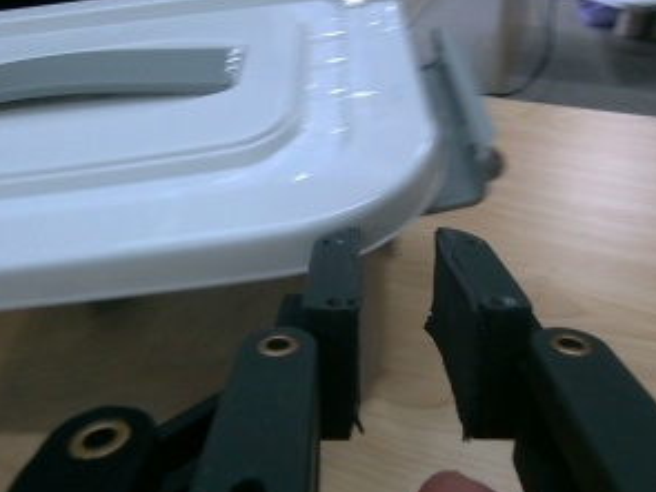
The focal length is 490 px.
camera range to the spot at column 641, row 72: 155 cm
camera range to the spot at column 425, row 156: 12 cm
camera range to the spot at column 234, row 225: 11 cm
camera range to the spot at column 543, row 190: 29 cm
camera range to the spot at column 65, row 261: 10 cm
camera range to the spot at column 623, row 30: 174 cm
